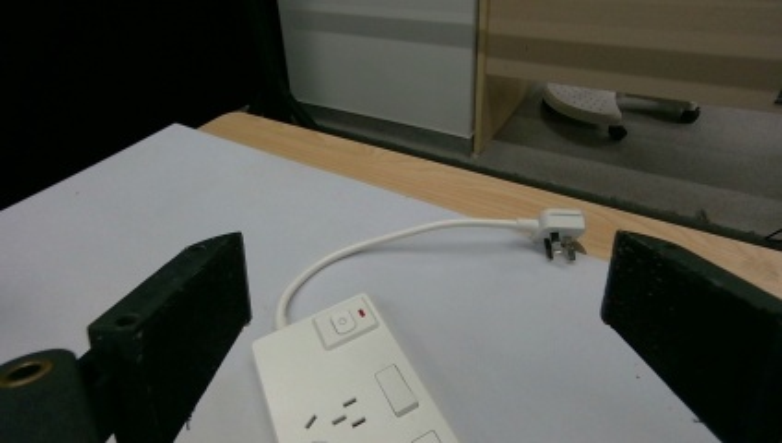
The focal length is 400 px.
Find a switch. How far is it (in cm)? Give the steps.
Location: (402, 401)
Opposite edges: (385, 370), (408, 410)
Size in the image = sqrt((408 - 385)^2 + (410 - 370)^2) = 46 px
Physical size: about 2.6 cm
Distance from the camera = focal length * physical size / size in the image = 400 * 2.6 / 46 = 22.6 cm
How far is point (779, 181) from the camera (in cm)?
131.5
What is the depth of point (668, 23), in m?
1.073
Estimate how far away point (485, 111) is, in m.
1.515
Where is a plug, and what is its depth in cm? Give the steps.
Location: (561, 222)
Opposite edges: (550, 259), (566, 210)
Size in the image = sqrt((566 - 550)^2 + (259 - 210)^2) = 52 px
Physical size: about 4.2 cm
Distance from the camera = focal length * physical size / size in the image = 400 * 4.2 / 52 = 32.3 cm
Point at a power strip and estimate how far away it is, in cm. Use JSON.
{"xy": [345, 392], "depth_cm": 23.1}
